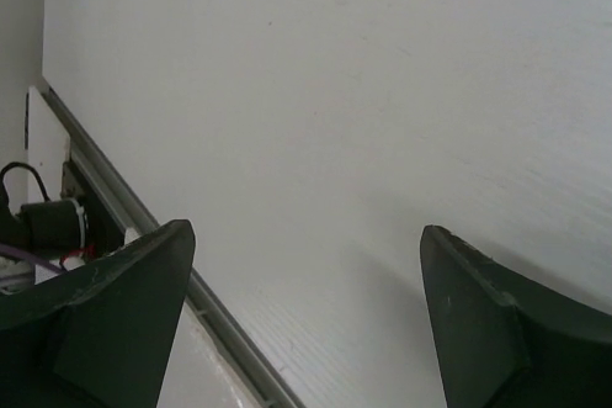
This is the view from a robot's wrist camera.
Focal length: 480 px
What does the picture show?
Two dark gripper fingers are spread over a plain pale surface, with a grey rail along its edge and a dark cylindrical device with cables at the left.
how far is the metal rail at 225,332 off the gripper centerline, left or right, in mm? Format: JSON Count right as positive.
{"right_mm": -63}
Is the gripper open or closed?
Open, with nothing between the fingers
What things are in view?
Two dark gripper fingers, a pale surface, a grey rail, a dark cylindrical device, cables
